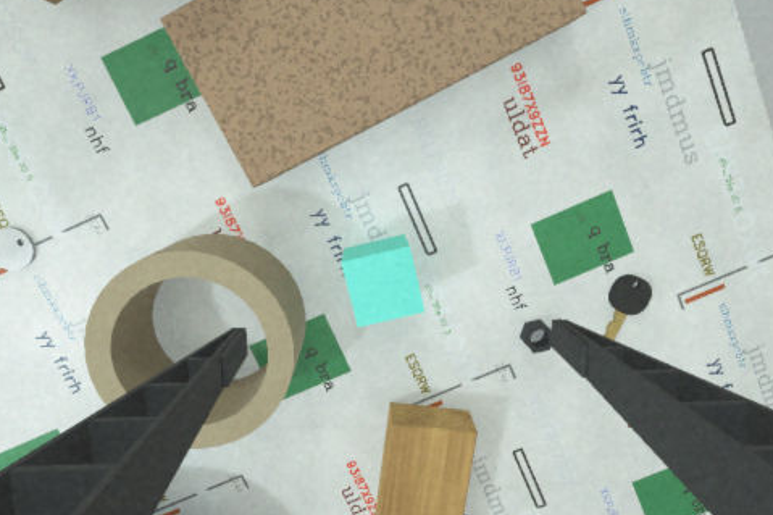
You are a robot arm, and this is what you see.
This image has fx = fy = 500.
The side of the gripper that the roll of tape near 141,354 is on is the left.
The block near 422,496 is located 165 millimeters from the end effector's fingertips.
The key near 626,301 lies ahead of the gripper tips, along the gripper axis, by 118 millimeters.
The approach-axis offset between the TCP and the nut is 113 millimeters.
